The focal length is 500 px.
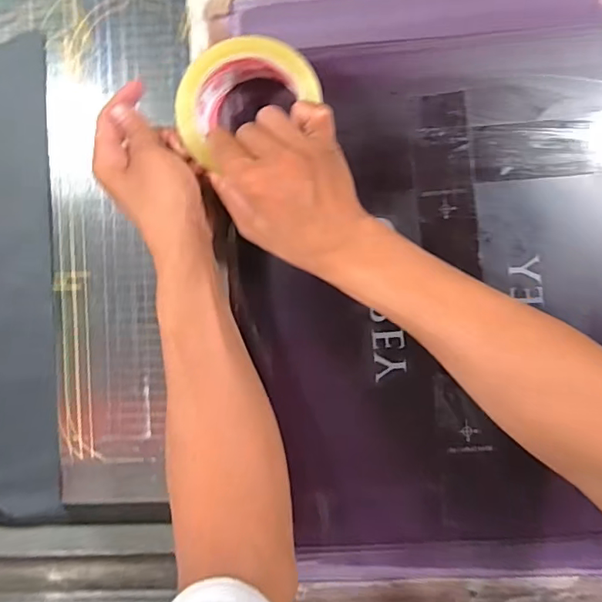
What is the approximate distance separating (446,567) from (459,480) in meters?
0.07

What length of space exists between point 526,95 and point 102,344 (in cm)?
43.1

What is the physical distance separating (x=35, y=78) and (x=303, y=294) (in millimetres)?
319

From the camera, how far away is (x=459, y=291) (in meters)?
0.31

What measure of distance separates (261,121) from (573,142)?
24.9 cm

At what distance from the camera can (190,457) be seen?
14.83 inches

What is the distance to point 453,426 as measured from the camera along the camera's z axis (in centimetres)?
41.2

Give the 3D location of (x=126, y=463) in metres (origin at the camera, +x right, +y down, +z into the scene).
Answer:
(-0.154, 0.137, 0.510)

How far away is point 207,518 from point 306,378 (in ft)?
0.38

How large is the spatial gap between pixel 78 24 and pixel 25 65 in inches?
2.45

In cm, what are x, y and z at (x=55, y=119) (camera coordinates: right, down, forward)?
(-22.4, -17.3, 45.9)

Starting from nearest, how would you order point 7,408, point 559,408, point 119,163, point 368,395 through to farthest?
point 559,408, point 119,163, point 368,395, point 7,408

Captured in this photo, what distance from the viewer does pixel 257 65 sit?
14.39 inches

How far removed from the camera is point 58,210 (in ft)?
1.56

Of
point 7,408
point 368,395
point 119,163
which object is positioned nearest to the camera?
point 119,163

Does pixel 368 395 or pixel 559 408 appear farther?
pixel 368 395

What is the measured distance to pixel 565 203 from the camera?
0.38 meters

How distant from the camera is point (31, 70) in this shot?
17.77 inches

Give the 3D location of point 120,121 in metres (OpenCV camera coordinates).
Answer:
(-0.136, -0.140, 0.374)

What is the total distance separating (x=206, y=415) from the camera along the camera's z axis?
14.73 inches

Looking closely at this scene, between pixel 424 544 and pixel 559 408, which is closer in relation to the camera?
pixel 559 408

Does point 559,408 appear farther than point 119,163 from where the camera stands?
No

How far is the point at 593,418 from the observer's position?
10.32 inches
